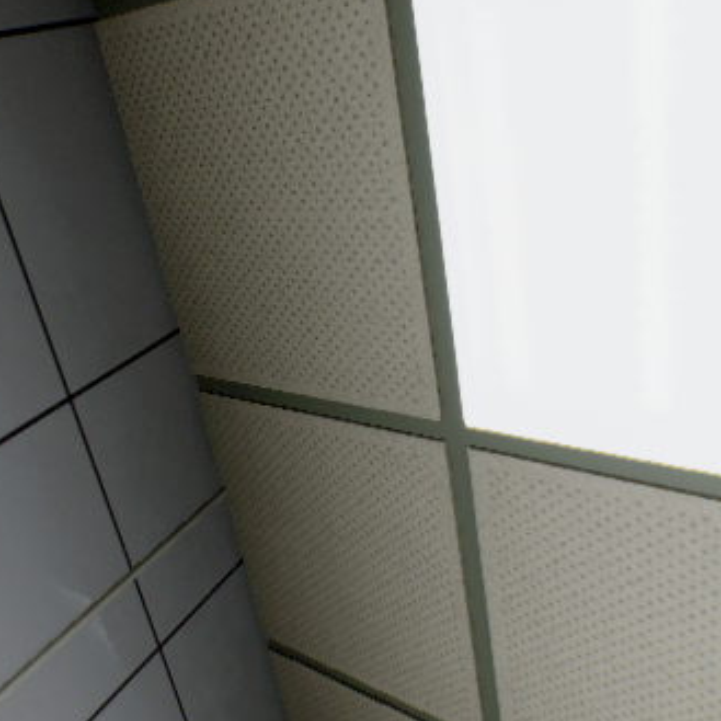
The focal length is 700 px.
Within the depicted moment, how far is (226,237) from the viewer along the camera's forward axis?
64.6 inches

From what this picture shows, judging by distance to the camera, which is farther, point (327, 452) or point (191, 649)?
point (191, 649)

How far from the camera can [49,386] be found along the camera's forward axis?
157cm

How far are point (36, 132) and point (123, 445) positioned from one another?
0.81 metres

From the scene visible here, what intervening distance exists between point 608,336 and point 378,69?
0.62m

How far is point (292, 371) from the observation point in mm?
1739

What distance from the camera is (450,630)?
6.17 feet

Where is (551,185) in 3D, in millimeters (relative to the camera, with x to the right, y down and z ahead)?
(312, -298, 1195)

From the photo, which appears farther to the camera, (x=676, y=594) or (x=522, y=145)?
(x=676, y=594)

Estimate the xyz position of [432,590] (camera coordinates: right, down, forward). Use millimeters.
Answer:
(168, 569, 1846)

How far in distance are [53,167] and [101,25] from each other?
0.36 m

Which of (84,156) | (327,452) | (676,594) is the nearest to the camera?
(676,594)

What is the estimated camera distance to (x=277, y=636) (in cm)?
237

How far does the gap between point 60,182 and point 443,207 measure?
34.5 inches

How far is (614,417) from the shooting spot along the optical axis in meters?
1.35

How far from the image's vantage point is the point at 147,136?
5.31 ft

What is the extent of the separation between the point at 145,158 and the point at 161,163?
0.17ft

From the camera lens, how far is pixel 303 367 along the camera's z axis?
1.71m

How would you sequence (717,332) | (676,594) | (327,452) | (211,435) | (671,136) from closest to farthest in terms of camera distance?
(671,136)
(717,332)
(676,594)
(327,452)
(211,435)

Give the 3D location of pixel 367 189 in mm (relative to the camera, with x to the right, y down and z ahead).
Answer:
(7, -343, 1379)

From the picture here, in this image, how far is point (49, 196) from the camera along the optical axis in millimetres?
1501

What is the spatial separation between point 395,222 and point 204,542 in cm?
121

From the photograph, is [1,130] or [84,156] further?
[84,156]
